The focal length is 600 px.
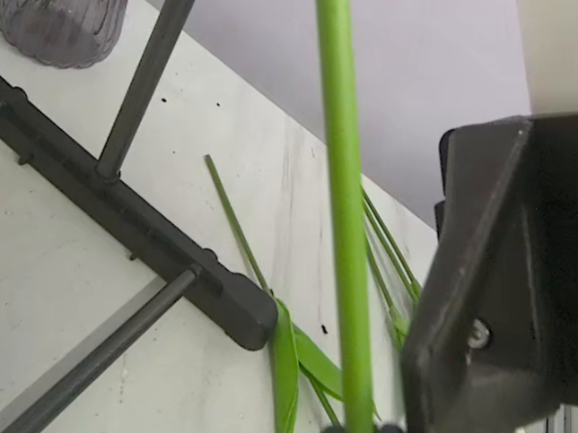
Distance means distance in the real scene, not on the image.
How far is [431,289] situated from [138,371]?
1.058ft

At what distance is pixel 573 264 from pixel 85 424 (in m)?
0.30

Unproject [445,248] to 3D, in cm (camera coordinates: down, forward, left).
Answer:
(0.5, 11.6, -3.1)

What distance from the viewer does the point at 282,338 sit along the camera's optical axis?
17.74 inches

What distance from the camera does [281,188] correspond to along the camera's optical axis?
1.935ft

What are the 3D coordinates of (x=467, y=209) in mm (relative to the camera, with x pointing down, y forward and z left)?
(-2, 123, -37)

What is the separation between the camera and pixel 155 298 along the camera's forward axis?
1.373 ft

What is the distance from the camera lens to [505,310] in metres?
0.14

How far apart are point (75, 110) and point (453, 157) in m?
0.44

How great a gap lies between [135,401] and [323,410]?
0.13 metres

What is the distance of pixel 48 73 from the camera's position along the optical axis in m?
0.54

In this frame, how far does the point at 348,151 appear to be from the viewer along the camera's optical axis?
0.08m

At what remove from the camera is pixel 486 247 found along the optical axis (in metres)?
0.12

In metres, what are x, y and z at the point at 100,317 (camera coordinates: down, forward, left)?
(0.056, 0.413, 0.115)

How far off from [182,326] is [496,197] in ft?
1.12

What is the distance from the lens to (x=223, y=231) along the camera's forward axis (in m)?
0.52

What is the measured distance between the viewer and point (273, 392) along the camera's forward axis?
0.44 meters
